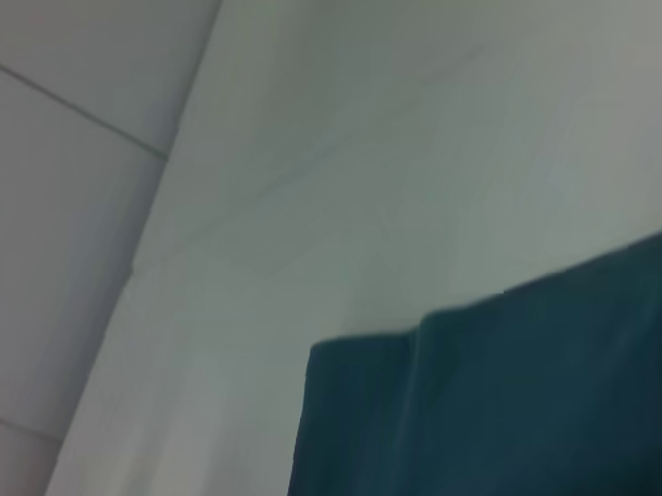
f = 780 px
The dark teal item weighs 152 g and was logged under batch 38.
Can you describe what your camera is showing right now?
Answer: A dark teal, fabric-like item lies on a plain pale surface, with light panels or tiles separated by thin lines along the left.
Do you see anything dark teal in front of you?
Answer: Yes, at the lower right.
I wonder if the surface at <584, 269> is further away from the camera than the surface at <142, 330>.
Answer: no
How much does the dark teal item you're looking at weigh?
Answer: 152 g
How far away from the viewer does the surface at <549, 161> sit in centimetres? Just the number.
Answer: 40
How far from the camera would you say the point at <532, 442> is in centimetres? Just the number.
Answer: 30
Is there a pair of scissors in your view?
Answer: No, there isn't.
